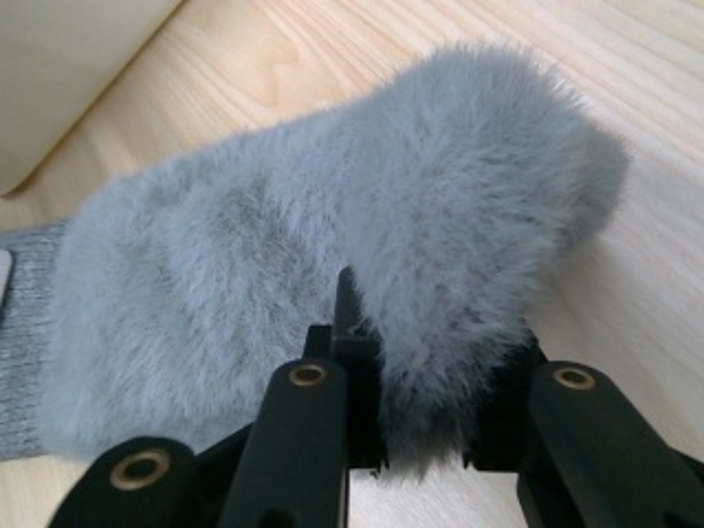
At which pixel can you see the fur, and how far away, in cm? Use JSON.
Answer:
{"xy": [317, 232], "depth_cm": 9.8}

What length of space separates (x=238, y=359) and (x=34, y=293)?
0.105 meters

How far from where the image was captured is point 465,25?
0.182 meters

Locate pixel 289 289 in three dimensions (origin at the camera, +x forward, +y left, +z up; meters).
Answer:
(0.098, 0.013, -0.005)

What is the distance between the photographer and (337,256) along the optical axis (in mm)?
94

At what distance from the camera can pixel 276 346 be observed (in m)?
0.097

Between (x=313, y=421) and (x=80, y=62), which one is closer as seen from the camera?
(x=313, y=421)

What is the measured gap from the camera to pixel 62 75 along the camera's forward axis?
25.7 centimetres

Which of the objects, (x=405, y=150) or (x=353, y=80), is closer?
(x=405, y=150)

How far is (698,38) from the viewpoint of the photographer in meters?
0.141

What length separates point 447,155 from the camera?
8.1 cm

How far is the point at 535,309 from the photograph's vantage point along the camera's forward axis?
142 millimetres

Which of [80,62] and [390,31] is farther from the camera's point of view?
[80,62]

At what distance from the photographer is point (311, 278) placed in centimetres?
9.7

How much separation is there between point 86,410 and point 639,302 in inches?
5.87

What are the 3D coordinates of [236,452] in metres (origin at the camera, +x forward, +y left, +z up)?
(0.067, 0.016, -0.026)

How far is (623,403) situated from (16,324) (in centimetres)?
17.4

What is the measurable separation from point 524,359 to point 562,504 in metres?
0.022
